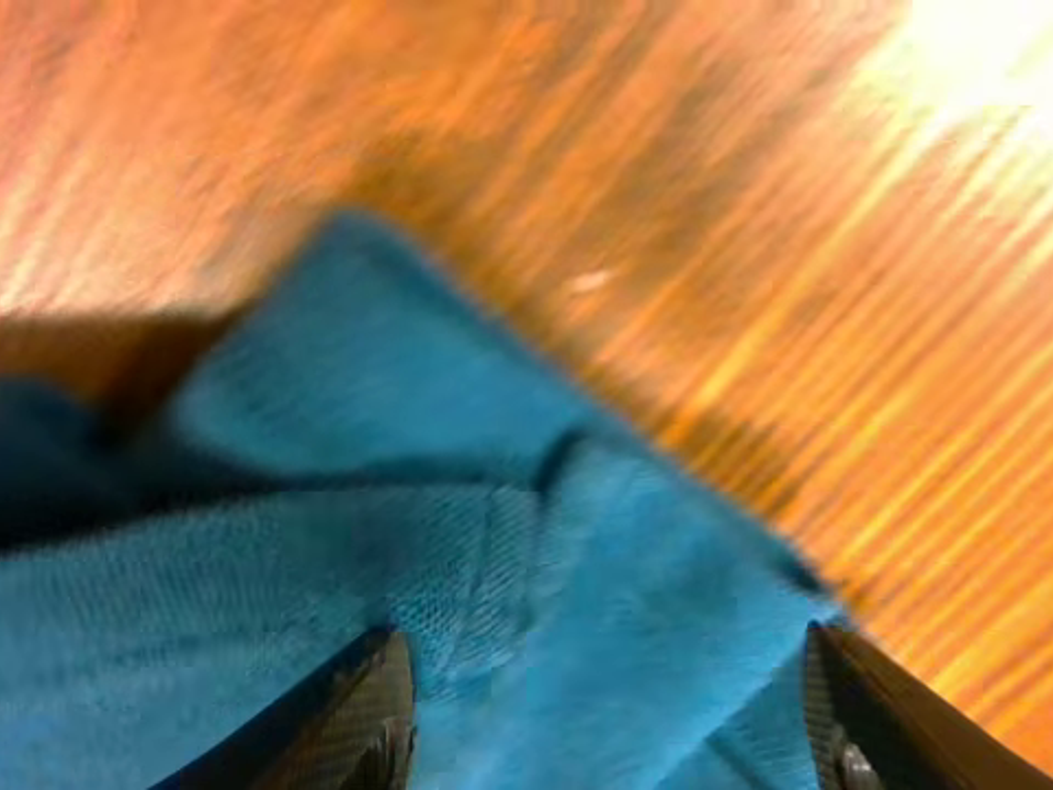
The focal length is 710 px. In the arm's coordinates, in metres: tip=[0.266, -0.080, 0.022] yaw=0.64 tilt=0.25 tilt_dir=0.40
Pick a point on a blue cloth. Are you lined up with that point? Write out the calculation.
Blue cloth: pixel (376, 479)
Going straight down, the gripper lands at: (579, 505)
Gap right in the image ≈ -0.032 m
Gap up in the image ≈ 0.010 m
Image right, in the arm's axes = (cos(yaw), sin(yaw)) = (cos(0.64), sin(0.64)) = (0.802, 0.597)
Image up, in the arm's axes = (-sin(yaw), cos(yaw)) = (-0.597, 0.802)
Move = gap right * image right + gap up * image up = -0.032 * (0.802, 0.597) + 0.010 * (-0.597, 0.802) = (-0.032, -0.011) m
New position = tip + move = (0.266, -0.080) + (-0.032, -0.011) = (0.234, -0.091) m
Length of the move = sqrt((-0.032)^2 + (-0.011)^2) = 0.034 m
Lined up (within 0.02 m)? 0.034 >= 0.02, so no
